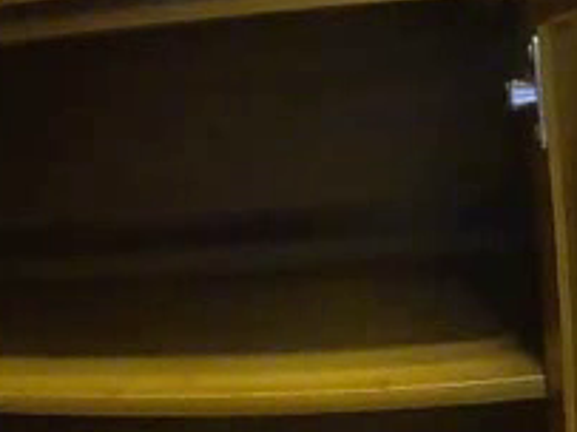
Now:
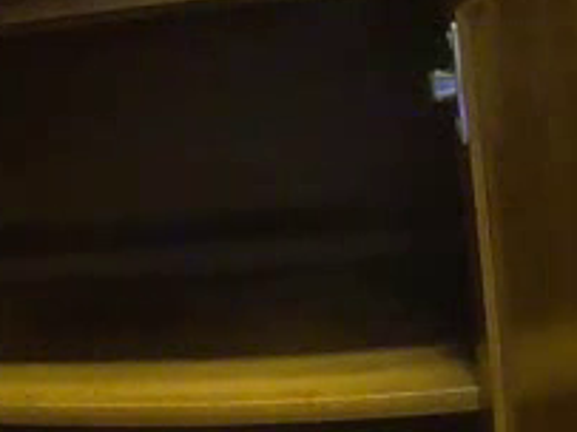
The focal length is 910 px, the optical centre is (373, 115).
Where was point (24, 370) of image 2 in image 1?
[97, 363]
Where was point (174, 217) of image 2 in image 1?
[224, 217]
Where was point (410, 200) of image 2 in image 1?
[453, 203]
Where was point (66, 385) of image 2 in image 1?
[144, 376]
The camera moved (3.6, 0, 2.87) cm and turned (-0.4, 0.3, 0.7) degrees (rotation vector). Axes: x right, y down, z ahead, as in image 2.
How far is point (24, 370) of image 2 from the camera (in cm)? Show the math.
Match in image 1: (97, 363)
Lens distortion: too large to triangulate
Depth: about 47.9 cm
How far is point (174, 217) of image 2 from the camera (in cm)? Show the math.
Match in image 1: (224, 217)
Lens distortion: too large to triangulate
Depth: about 77.6 cm
